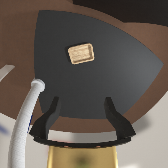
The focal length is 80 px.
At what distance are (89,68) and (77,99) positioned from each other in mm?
241

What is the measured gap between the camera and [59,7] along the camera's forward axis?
71.3 centimetres

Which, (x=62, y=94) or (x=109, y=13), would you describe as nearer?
(x=62, y=94)

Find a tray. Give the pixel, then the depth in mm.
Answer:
(81, 53), 320 mm

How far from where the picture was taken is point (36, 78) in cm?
38.4

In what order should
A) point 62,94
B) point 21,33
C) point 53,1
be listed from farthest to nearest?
point 21,33 > point 53,1 > point 62,94

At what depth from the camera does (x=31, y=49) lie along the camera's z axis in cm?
107.7

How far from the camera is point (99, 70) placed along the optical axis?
1.258 feet

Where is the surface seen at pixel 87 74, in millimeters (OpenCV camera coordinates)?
(19, -48, 394)

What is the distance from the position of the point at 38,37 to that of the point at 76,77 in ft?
0.901

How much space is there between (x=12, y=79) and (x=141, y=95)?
2524 mm

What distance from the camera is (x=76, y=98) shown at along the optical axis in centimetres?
50.5

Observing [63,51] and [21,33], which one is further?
[21,33]

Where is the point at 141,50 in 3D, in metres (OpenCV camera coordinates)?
(0.309, -0.179, 0.311)

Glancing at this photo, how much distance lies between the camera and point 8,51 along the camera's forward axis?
0.974m

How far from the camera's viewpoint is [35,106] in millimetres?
2117

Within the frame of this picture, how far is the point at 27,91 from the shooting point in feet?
5.544

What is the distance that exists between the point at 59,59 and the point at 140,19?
965 millimetres
